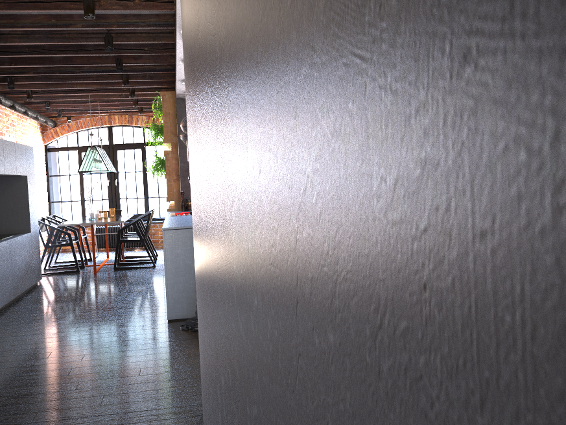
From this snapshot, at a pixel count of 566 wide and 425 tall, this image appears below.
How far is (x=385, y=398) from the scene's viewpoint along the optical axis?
0.22 m

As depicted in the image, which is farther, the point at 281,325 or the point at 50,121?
the point at 50,121

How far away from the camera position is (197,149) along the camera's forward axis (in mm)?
1848

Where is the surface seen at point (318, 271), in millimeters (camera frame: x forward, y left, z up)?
(316, -19, -32)

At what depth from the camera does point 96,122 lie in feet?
36.4

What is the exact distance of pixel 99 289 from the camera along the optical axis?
271 inches

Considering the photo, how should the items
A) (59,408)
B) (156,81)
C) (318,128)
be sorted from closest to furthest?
1. (318,128)
2. (59,408)
3. (156,81)

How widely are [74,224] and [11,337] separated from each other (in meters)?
3.33

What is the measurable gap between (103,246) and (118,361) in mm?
7441

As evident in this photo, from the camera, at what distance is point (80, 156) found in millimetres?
11310

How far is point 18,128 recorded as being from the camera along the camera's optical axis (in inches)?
374

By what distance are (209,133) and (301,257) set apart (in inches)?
33.9

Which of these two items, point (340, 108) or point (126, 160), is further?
point (126, 160)

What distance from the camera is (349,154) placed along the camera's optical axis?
25 centimetres

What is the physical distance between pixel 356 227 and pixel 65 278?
8.27m

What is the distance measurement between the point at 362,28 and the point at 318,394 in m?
0.21

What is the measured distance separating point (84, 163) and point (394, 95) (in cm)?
884

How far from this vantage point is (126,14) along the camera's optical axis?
497 cm

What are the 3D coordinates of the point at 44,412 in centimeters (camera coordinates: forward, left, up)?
(317, 132, -111)

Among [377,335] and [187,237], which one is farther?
[187,237]

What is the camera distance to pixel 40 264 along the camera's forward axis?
7.59 m

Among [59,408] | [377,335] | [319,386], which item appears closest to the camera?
[377,335]

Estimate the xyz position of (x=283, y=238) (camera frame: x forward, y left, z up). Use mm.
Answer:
(417, 0, -19)
